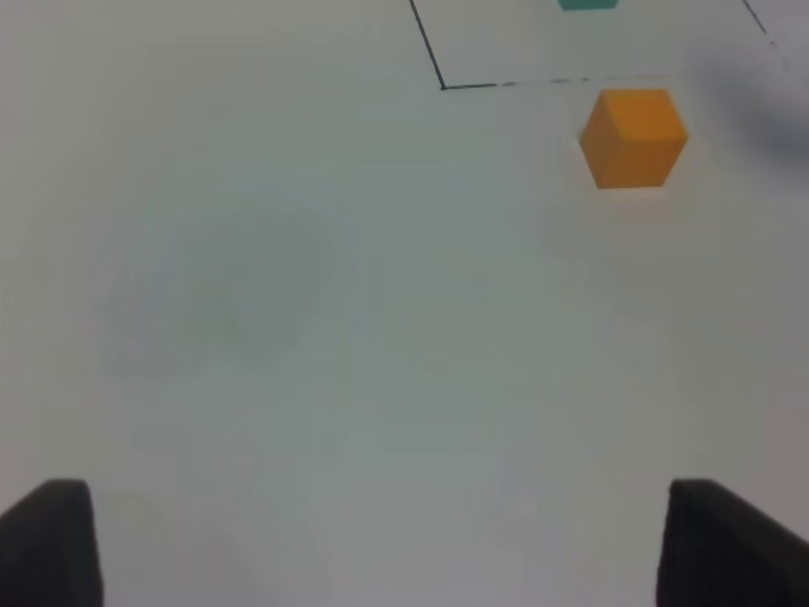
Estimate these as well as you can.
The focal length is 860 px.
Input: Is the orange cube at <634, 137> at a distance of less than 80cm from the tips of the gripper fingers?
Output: Yes.
